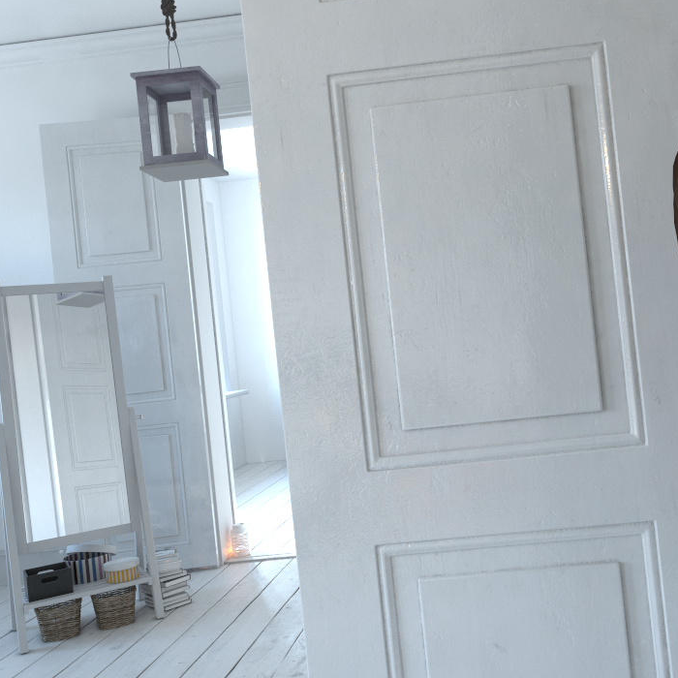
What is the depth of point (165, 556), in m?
3.830
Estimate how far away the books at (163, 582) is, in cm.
383.6
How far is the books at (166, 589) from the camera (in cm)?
384.4
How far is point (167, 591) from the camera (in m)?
3.830
